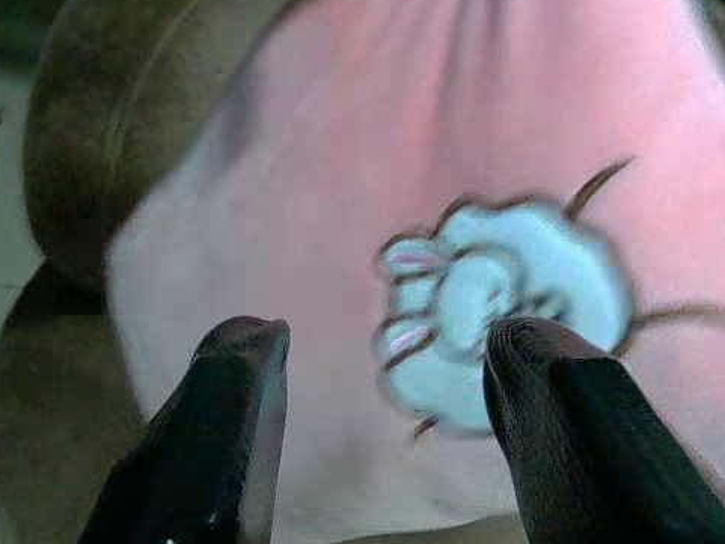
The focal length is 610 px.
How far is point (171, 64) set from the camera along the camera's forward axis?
47.9 cm

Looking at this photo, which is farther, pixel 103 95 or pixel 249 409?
pixel 103 95

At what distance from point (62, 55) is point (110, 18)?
0.046 meters

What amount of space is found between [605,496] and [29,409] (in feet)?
1.732

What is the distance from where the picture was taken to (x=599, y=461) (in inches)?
2.48

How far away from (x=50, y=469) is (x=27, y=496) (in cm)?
2.4

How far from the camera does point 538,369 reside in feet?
0.261

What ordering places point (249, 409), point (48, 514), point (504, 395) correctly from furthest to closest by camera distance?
point (48, 514) → point (504, 395) → point (249, 409)

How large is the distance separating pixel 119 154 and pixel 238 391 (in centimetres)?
46.5

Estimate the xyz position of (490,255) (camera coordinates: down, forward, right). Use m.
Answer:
(-0.006, 0.225, 0.046)

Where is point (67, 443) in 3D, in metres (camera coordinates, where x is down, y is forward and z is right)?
(0.136, 0.474, -0.234)

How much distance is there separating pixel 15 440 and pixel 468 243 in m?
0.423

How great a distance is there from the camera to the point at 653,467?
0.202 ft

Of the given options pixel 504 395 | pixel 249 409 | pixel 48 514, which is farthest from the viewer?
pixel 48 514

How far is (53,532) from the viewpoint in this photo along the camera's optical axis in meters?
0.441

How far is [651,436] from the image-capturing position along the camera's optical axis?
2.59 inches

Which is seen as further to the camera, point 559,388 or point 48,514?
point 48,514

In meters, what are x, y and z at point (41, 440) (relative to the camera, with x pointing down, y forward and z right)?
(0.134, 0.474, -0.255)

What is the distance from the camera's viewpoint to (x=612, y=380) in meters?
0.074

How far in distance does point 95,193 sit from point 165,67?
0.117 m

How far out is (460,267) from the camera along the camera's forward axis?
0.760ft

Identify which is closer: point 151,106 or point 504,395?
point 504,395

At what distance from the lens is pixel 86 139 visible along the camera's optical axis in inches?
18.71
